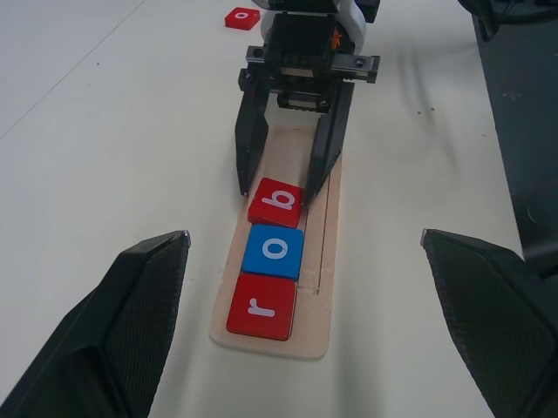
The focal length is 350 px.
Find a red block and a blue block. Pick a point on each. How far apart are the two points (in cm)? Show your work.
Red block: pixel (275, 205), depth: about 21.8 cm
Blue block: pixel (274, 247), depth: about 20.3 cm
Gap across the image: about 2.5 cm
Depth gap = 21.8 - 20.3 = 1.5 cm
Straight-line distance = sqrt(gap across the image^2 + depth gap^2) = sqrt(2.5^2 + 1.5^2) = 2.9 cm
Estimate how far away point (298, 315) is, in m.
0.19
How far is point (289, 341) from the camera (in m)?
0.18
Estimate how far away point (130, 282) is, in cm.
6.9
